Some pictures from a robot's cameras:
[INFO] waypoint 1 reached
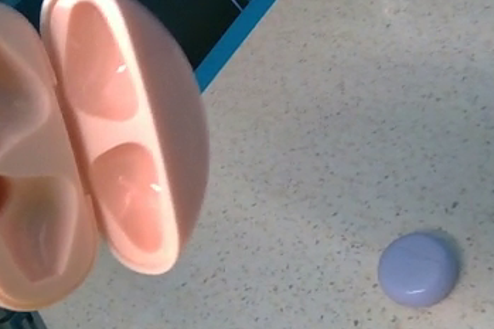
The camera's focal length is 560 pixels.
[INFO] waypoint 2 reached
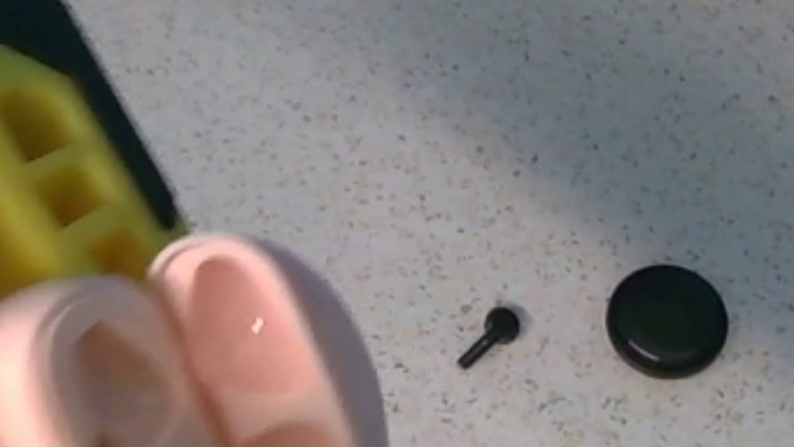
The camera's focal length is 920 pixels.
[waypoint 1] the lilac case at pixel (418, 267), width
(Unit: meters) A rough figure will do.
Around 0.05 m.
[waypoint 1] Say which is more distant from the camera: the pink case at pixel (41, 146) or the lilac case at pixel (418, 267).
The lilac case.
